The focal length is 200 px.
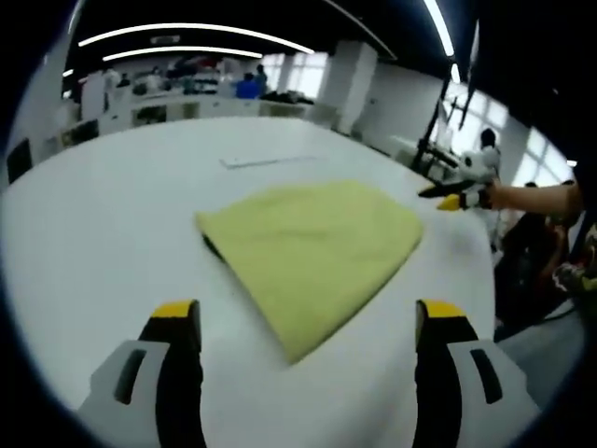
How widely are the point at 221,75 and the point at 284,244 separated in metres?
6.04

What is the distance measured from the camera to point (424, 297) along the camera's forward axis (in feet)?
0.68

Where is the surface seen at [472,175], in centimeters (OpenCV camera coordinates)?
(34.1, -9.1, 29.3)

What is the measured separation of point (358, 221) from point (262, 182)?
0.603 feet

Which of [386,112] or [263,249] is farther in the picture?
[386,112]

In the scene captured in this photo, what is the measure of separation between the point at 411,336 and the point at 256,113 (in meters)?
2.54

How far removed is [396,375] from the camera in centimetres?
12.4

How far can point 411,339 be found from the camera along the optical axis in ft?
0.52

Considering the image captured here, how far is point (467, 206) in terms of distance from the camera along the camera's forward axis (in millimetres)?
289

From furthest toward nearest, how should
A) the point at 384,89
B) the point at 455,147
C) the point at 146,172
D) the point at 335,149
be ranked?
the point at 384,89 > the point at 455,147 > the point at 335,149 > the point at 146,172

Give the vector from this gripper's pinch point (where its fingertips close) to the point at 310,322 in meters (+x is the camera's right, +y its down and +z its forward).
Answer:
(0.006, 0.040, 0.034)

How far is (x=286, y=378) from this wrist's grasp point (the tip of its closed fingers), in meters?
0.07

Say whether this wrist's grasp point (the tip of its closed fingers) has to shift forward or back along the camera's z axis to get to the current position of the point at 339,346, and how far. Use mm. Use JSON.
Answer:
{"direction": "forward", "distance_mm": 22}

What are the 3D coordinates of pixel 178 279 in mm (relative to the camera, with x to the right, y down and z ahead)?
(-125, 59, 158)

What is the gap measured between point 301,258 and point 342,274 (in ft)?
0.16

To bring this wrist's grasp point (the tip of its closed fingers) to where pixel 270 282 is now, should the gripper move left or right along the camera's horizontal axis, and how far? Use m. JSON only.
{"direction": "left", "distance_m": 0.032}

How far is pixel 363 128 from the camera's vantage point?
14.029 ft

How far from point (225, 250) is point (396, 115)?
4.85 m

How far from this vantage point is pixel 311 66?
13.575 feet

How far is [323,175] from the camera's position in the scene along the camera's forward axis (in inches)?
17.77

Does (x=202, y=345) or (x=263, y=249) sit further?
(x=263, y=249)

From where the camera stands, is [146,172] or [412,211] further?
[412,211]

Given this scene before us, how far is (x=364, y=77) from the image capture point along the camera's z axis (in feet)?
11.14

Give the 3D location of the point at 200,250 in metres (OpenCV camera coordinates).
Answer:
(-0.118, 0.035, 0.196)

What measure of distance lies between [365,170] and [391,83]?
4.70 meters

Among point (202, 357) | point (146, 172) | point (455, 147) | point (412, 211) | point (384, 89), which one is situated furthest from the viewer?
point (384, 89)

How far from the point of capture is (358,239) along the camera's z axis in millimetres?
271
